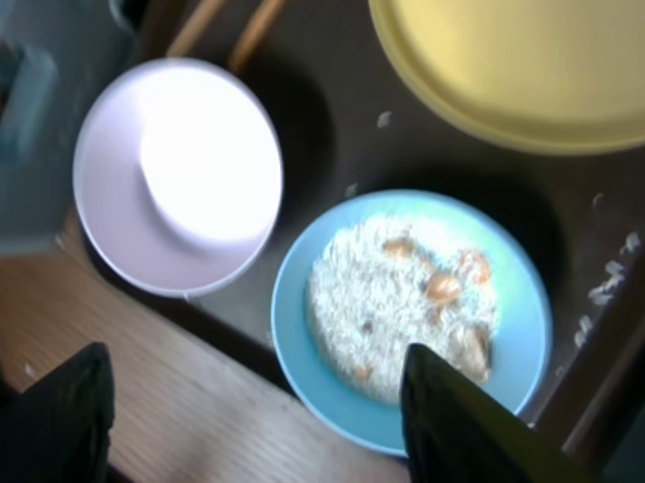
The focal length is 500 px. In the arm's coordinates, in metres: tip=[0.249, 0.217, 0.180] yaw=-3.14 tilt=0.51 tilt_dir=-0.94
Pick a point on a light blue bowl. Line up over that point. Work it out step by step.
Light blue bowl: at (367, 420)
Spot straight below the gripper: (357, 264)
Error right in the picture ≈ 0.007 m
Error up in the picture ≈ -0.077 m
Picture right, in the arm's axes = (cos(yaw), sin(yaw)) = (cos(-3.14), sin(-3.14)) = (-1.000, -0.002)
Picture up, in the arm's axes = (-sin(yaw), cos(yaw)) = (0.002, -1.000)
Move = error right · picture right + error up · picture up = 0.007 · (-1.000, -0.002) + (-0.077) · (0.002, -1.000) = (-0.007, 0.077) m
Goal = tip + move = (0.249, 0.217) + (-0.007, 0.077) = (0.242, 0.294) m
Distance to move = √((-0.007)² + 0.077²) = 0.077 m
Lined up before the move (within 0.02 m)? 0.077 ≥ 0.02, so no
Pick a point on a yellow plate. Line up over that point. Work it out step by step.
Yellow plate: at (565, 31)
Spot straight below the gripper: (357, 264)
Error right in the picture ≈ 0.095 m
Error up in the picture ≈ 0.116 m
Picture right, in the arm's axes = (cos(yaw), sin(yaw)) = (cos(-3.14), sin(-3.14)) = (-1.000, -0.002)
Picture up, in the arm's axes = (-sin(yaw), cos(yaw)) = (0.002, -1.000)
Move = error right · picture right + error up · picture up = 0.095 · (-1.000, -0.002) + 0.116 · (0.002, -1.000) = (-0.095, -0.116) m
Goal = tip + move = (0.249, 0.217) + (-0.095, -0.116) = (0.154, 0.101) m
Distance to move = √((-0.095)² + (-0.116)²) = 0.150 m
Lined up before the move (within 0.02 m)? 0.150 ≥ 0.02, so no
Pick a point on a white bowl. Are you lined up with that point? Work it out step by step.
White bowl: at (179, 165)
Spot straight below the gripper: (357, 264)
Error right in the picture ≈ -0.110 m
Error up in the picture ≈ 0.053 m
Picture right, in the arm's axes = (cos(yaw), sin(yaw)) = (cos(-3.14), sin(-3.14)) = (-1.000, -0.002)
Picture up, in the arm's axes = (-sin(yaw), cos(yaw)) = (0.002, -1.000)
Move = error right · picture right + error up · picture up = -0.110 · (-1.000, -0.002) + 0.053 · (0.002, -1.000) = (0.110, -0.053) m
Goal = tip + move = (0.249, 0.217) + (0.110, -0.053) = (0.359, 0.164) m
Distance to move = √(0.110² + (-0.053)²) = 0.122 m
Lined up (within 0.02 m)? 0.122 ≥ 0.02, so no
